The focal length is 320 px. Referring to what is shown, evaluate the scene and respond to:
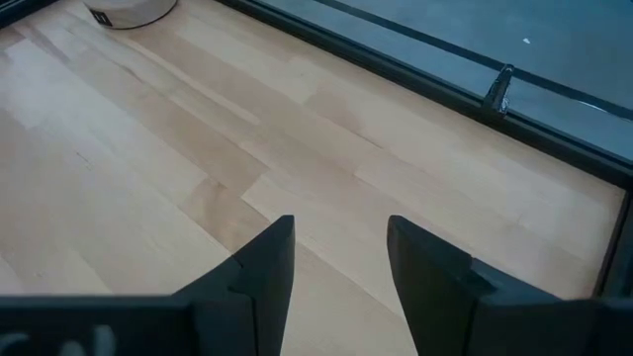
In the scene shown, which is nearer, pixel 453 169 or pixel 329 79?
pixel 453 169

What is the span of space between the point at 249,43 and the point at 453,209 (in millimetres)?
360

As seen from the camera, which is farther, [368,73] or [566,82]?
[566,82]

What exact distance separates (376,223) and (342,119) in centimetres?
13.9

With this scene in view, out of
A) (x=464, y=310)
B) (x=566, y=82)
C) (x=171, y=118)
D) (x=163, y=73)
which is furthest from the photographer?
(x=566, y=82)

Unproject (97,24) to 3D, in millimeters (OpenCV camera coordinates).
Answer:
(-348, -248, 512)

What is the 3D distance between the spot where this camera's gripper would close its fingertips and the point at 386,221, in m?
0.222

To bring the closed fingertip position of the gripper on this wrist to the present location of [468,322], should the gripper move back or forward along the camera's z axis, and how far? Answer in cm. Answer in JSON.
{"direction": "back", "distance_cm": 4.6}

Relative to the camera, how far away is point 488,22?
1758 mm

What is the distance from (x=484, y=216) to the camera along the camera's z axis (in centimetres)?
31.9

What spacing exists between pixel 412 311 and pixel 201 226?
27.6 cm

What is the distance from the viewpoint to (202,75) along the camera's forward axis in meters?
0.440

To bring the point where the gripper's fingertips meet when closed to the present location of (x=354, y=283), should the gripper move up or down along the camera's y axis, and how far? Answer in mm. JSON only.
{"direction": "down", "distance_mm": 76}

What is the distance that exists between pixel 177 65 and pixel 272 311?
1.530 feet

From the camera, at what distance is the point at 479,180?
339 millimetres

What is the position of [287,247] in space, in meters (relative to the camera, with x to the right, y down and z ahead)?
(-0.007, 0.017, 0.081)

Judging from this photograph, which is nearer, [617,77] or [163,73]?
[163,73]

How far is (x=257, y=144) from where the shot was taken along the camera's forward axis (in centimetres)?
37.5

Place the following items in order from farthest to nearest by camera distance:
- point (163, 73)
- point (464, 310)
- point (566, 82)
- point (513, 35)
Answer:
point (513, 35), point (566, 82), point (163, 73), point (464, 310)

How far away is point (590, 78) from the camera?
152.1 cm

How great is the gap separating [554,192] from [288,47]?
14.70 inches

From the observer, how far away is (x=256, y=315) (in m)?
0.056

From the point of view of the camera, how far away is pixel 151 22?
507mm

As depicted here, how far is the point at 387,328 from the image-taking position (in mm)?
271

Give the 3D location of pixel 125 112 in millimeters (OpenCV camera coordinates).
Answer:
(-243, -86, 411)

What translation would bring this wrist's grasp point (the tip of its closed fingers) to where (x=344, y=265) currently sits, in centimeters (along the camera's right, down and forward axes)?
(1.8, 6.2, 19.1)

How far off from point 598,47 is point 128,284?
7.306 ft
